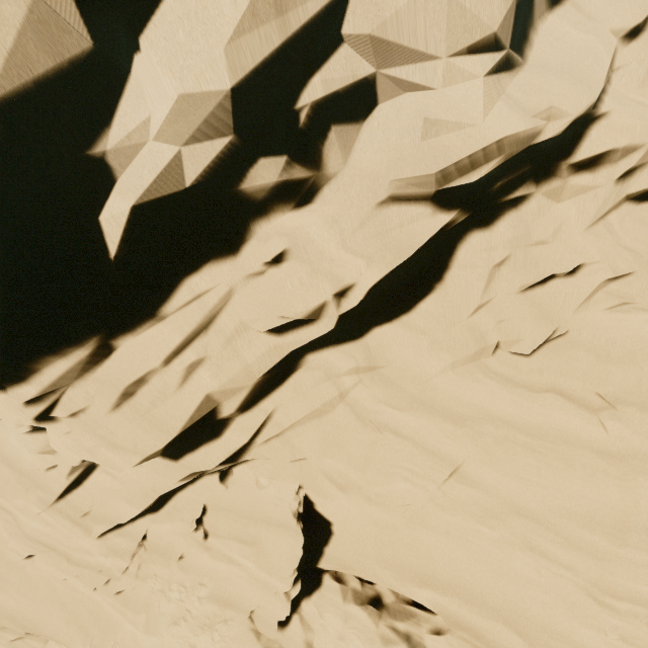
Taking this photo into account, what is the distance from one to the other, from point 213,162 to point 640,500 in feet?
38.4

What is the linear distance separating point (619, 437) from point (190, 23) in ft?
38.7

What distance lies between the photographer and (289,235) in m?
6.02

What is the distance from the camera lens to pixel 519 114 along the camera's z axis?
526 cm

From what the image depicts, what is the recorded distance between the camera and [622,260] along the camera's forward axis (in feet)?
25.6

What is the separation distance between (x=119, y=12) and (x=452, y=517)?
11.3m

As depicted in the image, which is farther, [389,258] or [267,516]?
[267,516]

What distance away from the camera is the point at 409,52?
453 cm

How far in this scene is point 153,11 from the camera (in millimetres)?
3678

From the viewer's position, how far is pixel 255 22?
3807 millimetres

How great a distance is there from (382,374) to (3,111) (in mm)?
8152

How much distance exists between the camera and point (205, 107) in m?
4.17

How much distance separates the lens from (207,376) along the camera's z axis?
7.04 metres

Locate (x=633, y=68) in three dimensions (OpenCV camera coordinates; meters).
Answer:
(5.98, -4.94, 6.27)

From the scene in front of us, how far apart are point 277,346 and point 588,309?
8124 millimetres

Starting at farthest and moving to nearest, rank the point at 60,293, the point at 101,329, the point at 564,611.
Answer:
the point at 564,611, the point at 101,329, the point at 60,293

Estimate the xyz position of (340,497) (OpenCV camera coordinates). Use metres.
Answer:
(0.48, 4.97, 9.27)

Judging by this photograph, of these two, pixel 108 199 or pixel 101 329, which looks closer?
pixel 108 199

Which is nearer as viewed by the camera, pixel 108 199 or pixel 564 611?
pixel 108 199

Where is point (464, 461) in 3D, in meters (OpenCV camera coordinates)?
(3.79, 3.71, 8.77)

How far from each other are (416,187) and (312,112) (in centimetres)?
202

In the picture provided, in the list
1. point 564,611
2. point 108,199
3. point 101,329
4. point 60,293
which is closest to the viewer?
point 108,199

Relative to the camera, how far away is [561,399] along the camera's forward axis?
8688mm
